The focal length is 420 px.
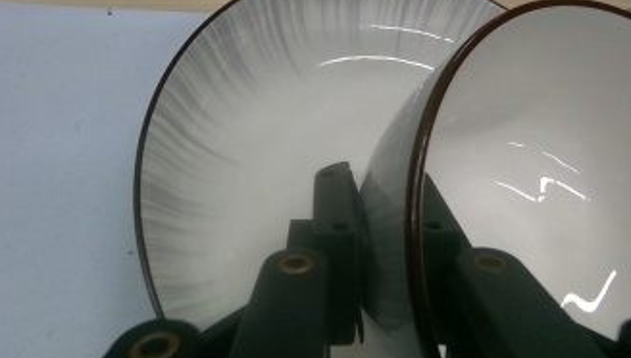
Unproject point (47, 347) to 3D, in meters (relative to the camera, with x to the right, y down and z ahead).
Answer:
(-0.070, 0.044, 0.111)

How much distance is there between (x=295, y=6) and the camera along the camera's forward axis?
0.488ft

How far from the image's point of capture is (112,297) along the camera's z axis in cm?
12.0

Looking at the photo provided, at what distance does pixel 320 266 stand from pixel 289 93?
0.097 m

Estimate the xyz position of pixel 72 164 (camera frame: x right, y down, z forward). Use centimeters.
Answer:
(-7.6, -0.5, 13.2)

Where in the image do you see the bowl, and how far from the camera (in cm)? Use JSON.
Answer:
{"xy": [574, 179], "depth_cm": 13.1}

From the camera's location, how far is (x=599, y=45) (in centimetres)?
9.7

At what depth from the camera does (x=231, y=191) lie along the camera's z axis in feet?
0.437

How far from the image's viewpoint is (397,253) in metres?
0.070

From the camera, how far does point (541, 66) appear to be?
10.6 centimetres

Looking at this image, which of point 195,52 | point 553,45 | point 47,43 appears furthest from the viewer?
point 47,43

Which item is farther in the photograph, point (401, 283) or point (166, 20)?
point (166, 20)

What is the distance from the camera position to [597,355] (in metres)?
0.049

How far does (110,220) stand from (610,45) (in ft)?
0.472

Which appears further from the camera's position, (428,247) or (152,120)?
(152,120)

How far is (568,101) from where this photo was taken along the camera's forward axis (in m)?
0.116

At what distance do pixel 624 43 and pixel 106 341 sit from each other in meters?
0.152

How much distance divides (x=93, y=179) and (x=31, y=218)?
0.063 feet
